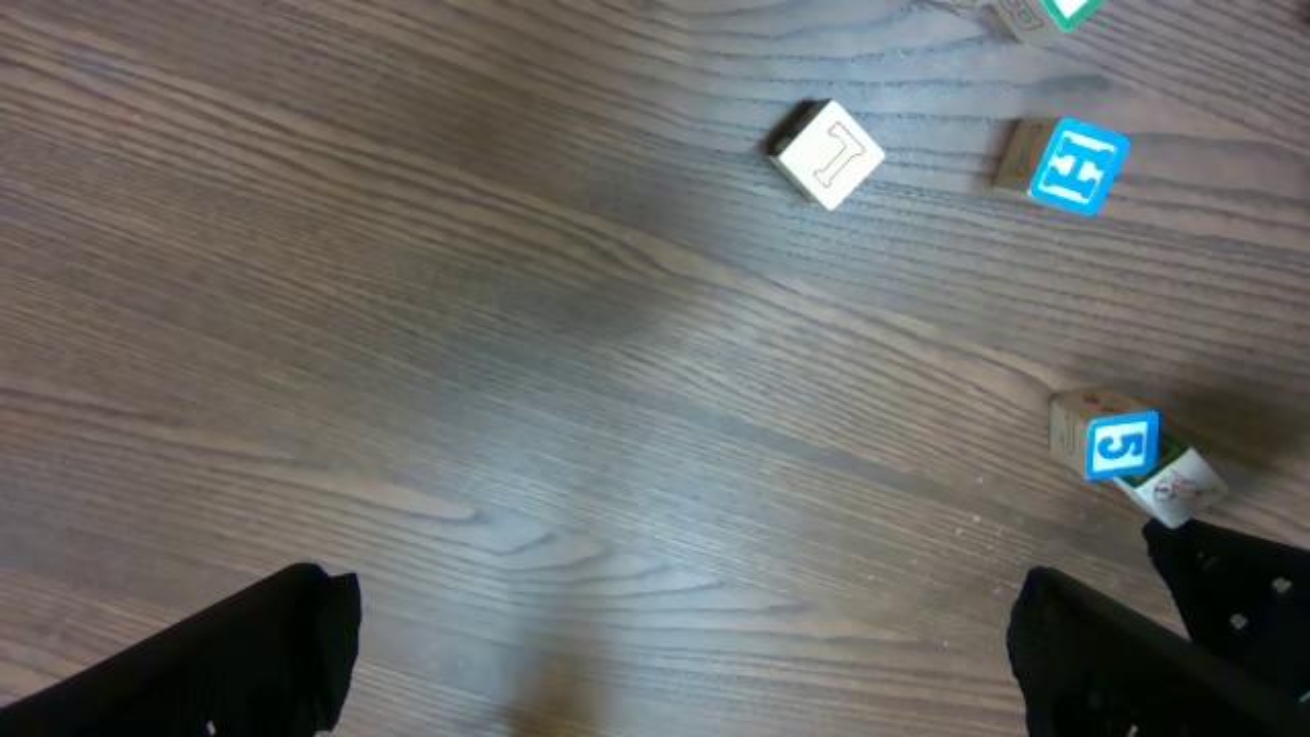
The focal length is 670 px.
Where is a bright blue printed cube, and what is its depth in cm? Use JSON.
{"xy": [1067, 156], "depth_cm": 25.1}
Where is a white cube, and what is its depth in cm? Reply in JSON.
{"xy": [830, 154], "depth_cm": 25.3}
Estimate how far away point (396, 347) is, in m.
0.313
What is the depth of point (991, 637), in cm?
36.8
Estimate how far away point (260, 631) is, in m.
0.077
